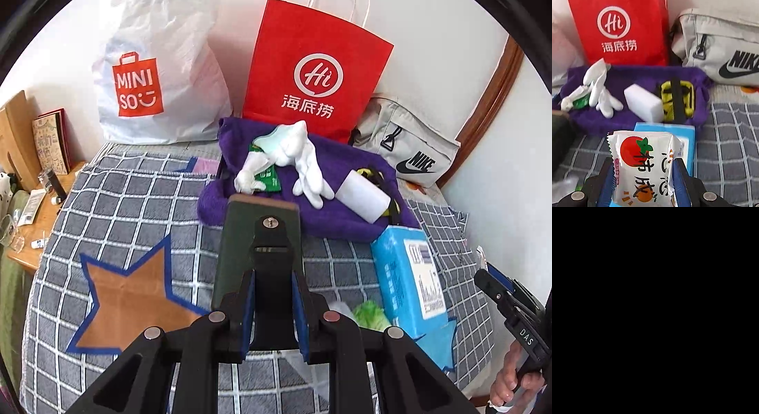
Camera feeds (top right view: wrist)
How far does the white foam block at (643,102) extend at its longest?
Somewhere around 91 mm.
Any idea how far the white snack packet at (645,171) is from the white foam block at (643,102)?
I get 207 mm.
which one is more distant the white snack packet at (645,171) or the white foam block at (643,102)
The white foam block lies farther out.
